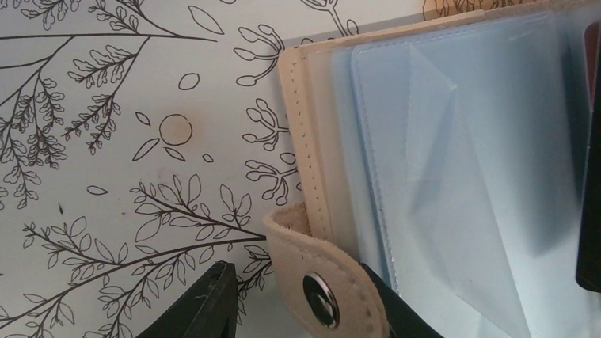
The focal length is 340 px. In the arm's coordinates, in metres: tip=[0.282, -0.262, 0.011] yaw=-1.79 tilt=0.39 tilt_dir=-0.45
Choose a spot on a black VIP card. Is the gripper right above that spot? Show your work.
Black VIP card: at (598, 271)
Where the gripper would land: (292, 282)
Offset right in the picture ≈ 0.072 m
Offset up in the picture ≈ 0.007 m
Picture right, in the arm's axes = (cos(yaw), sin(yaw)) = (cos(-1.79), sin(-1.79)) = (-0.217, -0.976)
Picture up, in the arm's axes = (-sin(yaw), cos(yaw)) = (0.976, -0.217)
Move = offset right × picture right + offset up × picture up = 0.072 × (-0.217, -0.976) + 0.007 × (0.976, -0.217) = (-0.009, -0.072) m
Target = tip + move = (0.282, -0.262) + (-0.009, -0.072) = (0.273, -0.334) m
Distance to move = √((-0.009)² + (-0.072)²) = 0.073 m
Lined up (within 0.02 m)? 0.073 ≥ 0.02, so no
